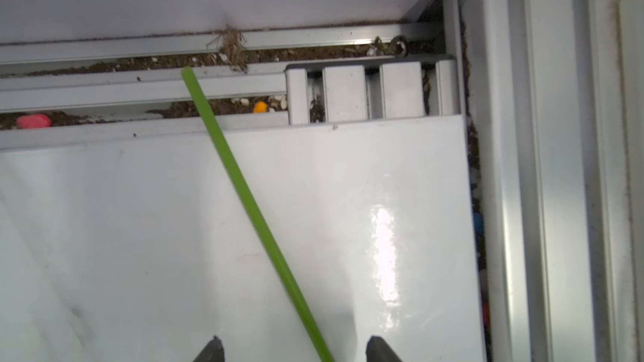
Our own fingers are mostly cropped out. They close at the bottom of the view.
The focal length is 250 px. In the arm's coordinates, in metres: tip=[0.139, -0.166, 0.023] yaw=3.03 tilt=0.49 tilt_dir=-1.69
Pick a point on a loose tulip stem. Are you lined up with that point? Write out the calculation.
Loose tulip stem: pixel (251, 208)
Where the gripper would land: (295, 335)
Offset right in the picture ~ -0.019 m
Offset up in the picture ~ 0.051 m
Picture right, in the arm's axes = (cos(yaw), sin(yaw)) = (cos(3.03), sin(3.03)) = (-0.994, 0.111)
Picture up, in the arm's axes = (-sin(yaw), cos(yaw)) = (-0.111, -0.994)
Move = offset right * picture right + offset up * picture up = -0.019 * (-0.994, 0.111) + 0.051 * (-0.111, -0.994) = (0.013, -0.053) m
Goal = tip + move = (0.139, -0.166) + (0.013, -0.053) = (0.152, -0.219) m
Distance to move = sqrt(0.013**2 + (-0.053)**2) = 0.055 m
Lined up (within 0.02 m)? 0.055 >= 0.02, so no
